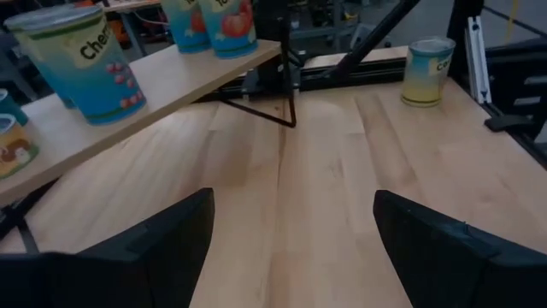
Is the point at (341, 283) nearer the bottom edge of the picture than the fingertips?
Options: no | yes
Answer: yes
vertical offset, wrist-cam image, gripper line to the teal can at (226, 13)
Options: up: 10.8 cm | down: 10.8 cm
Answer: up: 10.8 cm
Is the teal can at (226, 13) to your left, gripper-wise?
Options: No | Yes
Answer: Yes
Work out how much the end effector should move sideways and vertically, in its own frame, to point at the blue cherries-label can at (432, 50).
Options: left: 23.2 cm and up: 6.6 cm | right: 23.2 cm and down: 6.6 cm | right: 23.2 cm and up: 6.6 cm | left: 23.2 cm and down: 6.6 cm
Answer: right: 23.2 cm and up: 6.6 cm
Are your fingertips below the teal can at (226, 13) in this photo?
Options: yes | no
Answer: yes
